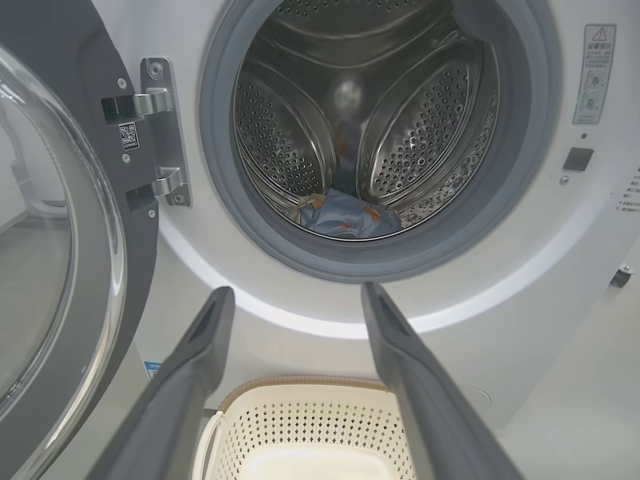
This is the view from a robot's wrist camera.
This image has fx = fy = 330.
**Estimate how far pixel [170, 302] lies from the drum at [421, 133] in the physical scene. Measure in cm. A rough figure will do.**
about 54 centimetres

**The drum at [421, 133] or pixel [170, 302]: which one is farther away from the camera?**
the drum at [421, 133]

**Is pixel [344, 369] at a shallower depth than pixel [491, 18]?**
nope

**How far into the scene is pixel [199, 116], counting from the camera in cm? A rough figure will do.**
about 31 centimetres

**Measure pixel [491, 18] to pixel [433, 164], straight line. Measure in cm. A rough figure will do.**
about 41 centimetres

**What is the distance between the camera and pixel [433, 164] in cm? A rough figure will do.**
about 68 centimetres

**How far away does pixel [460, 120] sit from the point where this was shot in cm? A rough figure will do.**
about 64 centimetres

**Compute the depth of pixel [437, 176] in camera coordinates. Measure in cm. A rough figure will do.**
about 68 centimetres

